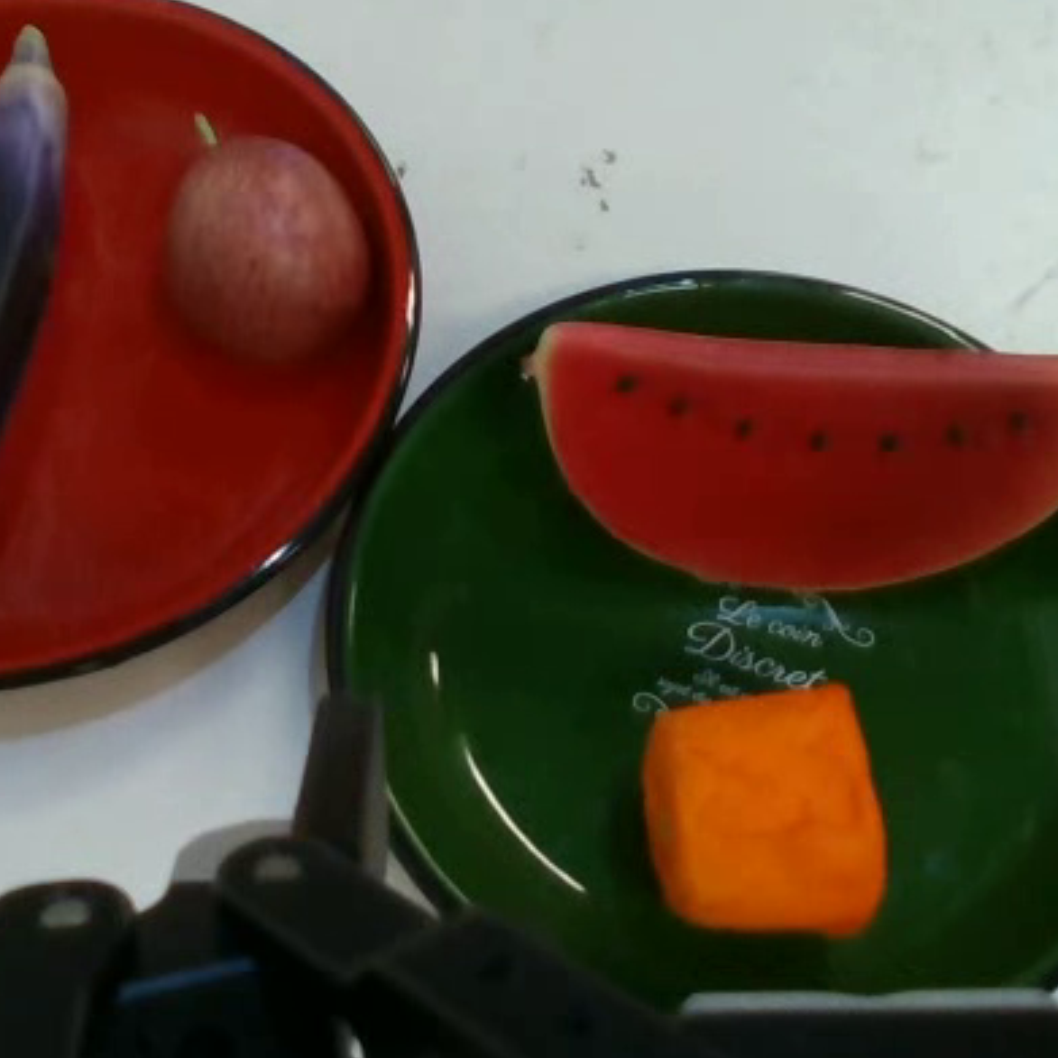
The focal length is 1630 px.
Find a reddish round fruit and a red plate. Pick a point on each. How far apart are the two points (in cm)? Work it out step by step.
Reddish round fruit: pixel (266, 269), depth ≈ 45.8 cm
Red plate: pixel (163, 472), depth ≈ 48.5 cm
Offset across the image ≈ 6.6 cm
Depth offset = 48.5 - 45.8 = 2.7 cm
Distance = √(offset across the image² + depth offset²) = √(6.6² + 2.7²) = 7.1 cm
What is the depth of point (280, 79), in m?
0.516
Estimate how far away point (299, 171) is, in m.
0.469
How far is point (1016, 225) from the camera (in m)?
0.524
